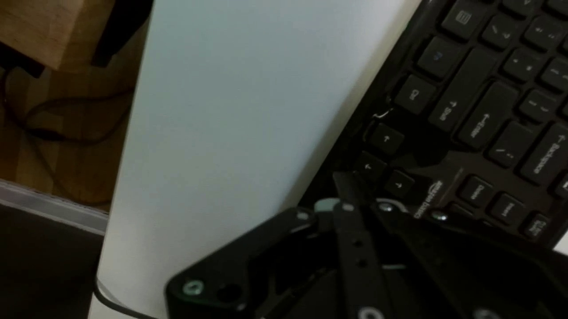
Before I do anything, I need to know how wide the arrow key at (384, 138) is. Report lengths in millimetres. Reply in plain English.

The width of the arrow key at (384, 138) is 17 millimetres.

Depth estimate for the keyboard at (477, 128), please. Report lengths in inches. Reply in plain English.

Looking through the camera, the keyboard at (477, 128) is about 7.1 inches away.

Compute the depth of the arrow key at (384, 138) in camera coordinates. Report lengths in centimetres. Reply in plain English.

The arrow key at (384, 138) lies at roughly 19.0 centimetres from the camera.

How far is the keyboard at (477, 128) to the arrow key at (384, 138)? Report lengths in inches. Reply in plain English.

From the keyboard at (477, 128) to the arrow key at (384, 138) it is 2.0 inches.

